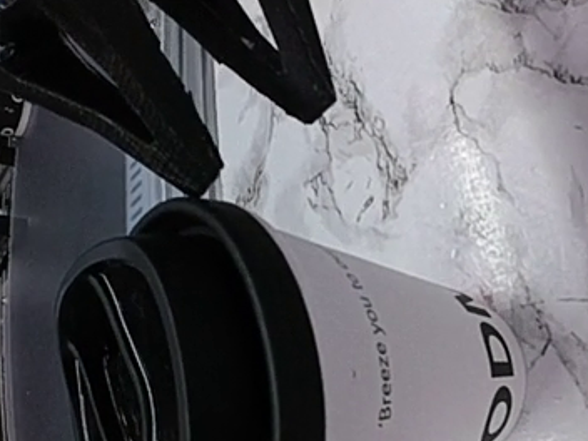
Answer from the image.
Question: What's the distance to point (x=567, y=192) from the camera position? Tell me briefly.
Answer: About 0.177 m from the camera.

Question: Which is closer to the camera if you compare point (x=44, y=197) and point (x=460, y=296)? Tell me briefly.
Answer: The nearer one is point (x=460, y=296).

Question: Distance from point (x=81, y=238) to point (x=323, y=273)? Tell me briefly.
Answer: About 0.427 m, straight-line.

